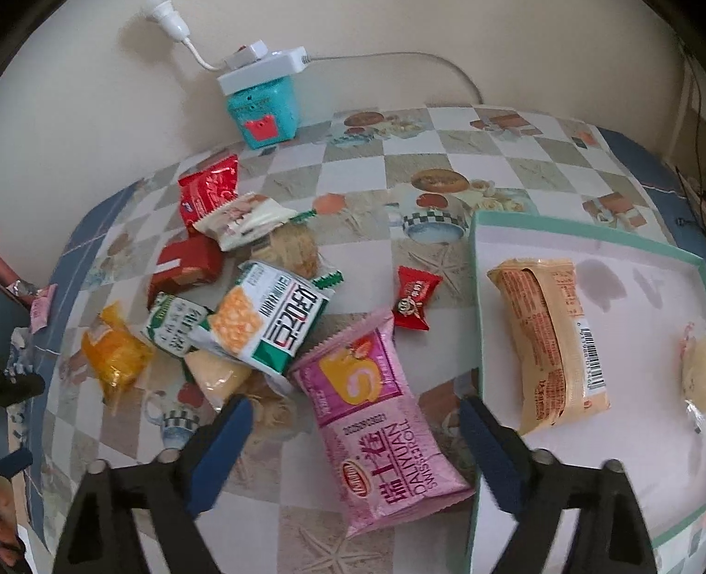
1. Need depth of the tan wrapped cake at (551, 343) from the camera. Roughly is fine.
about 4 in
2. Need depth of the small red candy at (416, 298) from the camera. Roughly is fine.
about 7 in
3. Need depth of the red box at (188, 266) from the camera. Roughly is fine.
about 8 in
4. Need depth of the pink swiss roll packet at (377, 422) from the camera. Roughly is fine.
about 4 in
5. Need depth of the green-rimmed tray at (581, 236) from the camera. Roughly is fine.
about 7 in
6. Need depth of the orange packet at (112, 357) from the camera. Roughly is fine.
about 6 in
